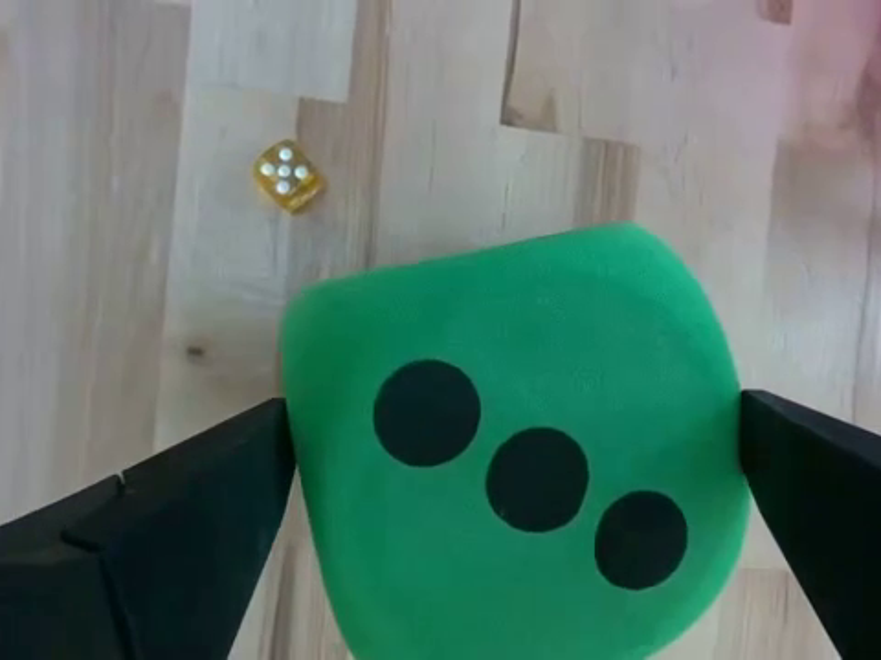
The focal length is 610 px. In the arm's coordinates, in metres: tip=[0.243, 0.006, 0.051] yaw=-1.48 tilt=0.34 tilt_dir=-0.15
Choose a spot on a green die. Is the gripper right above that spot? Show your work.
Green die: at (511, 384)
Where the gripper would land: (533, 429)
Offset right in the image ~ -0.005 m
Offset up in the image ~ 0.010 m
Image right, in the arm's axes = (cos(yaw), sin(yaw)) = (cos(-1.48), sin(-1.48)) = (0.091, -0.996)
Image up, in the arm's axes = (-sin(yaw), cos(yaw)) = (0.996, 0.091)
Move = offset right * image right + offset up * image up = -0.005 * (0.091, -0.996) + 0.010 * (0.996, 0.091) = (0.010, 0.006) m
New position = tip + move = (0.243, 0.006) + (0.010, 0.006) = (0.253, 0.012) m
Distance to move = sqrt(0.010**2 + 0.006**2) = 0.012 m
Lined up (within 0.02 m)? 0.012 < 0.02, so yes
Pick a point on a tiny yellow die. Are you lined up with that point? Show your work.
Tiny yellow die: at (287, 176)
Where the gripper would land: (533, 429)
Offset right in the image ~ -0.055 m
Offset up in the image ~ 0.056 m
Image right, in the arm's axes = (cos(yaw), sin(yaw)) = (cos(-1.48), sin(-1.48)) = (0.091, -0.996)
Image up, in the arm's axes = (-sin(yaw), cos(yaw)) = (0.996, 0.091)
Move = offset right * image right + offset up * image up = -0.055 * (0.091, -0.996) + 0.056 * (0.996, 0.091) = (0.051, 0.060) m
New position = tip + move = (0.243, 0.006) + (0.051, 0.060) = (0.294, 0.066) m
Distance to move = sqrt(0.051**2 + 0.060**2) = 0.079 m
Lined up (within 0.02 m)? 0.079 >= 0.02, so no
